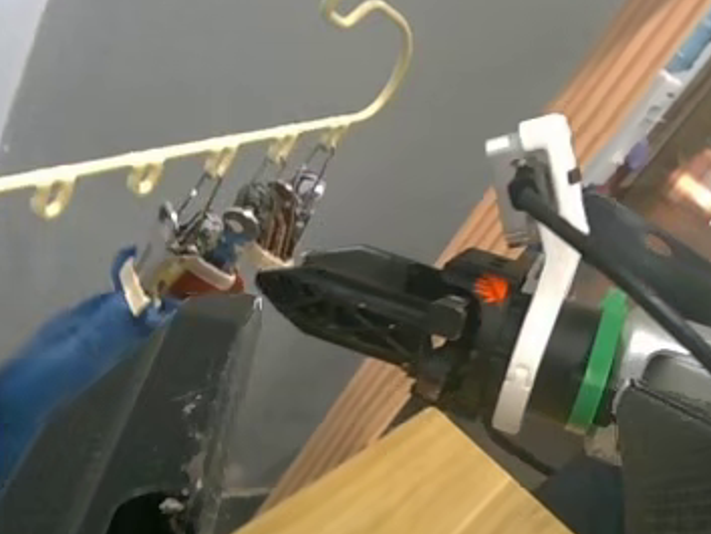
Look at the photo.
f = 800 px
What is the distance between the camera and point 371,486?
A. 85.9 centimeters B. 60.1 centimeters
B
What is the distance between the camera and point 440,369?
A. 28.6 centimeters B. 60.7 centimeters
A
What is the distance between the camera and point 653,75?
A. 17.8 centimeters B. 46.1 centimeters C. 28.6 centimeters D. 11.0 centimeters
B
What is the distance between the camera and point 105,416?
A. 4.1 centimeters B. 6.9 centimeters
B
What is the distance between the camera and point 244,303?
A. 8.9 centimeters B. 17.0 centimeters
A
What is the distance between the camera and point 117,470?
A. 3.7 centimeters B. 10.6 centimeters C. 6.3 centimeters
C
